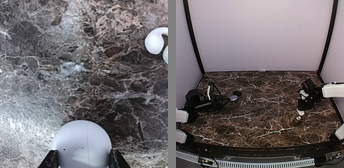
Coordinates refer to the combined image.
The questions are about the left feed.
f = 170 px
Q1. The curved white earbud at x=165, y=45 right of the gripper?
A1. Yes.

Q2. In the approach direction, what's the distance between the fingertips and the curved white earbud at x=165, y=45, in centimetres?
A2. 3.5 cm.

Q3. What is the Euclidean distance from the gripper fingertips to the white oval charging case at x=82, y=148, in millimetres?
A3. 13 mm.

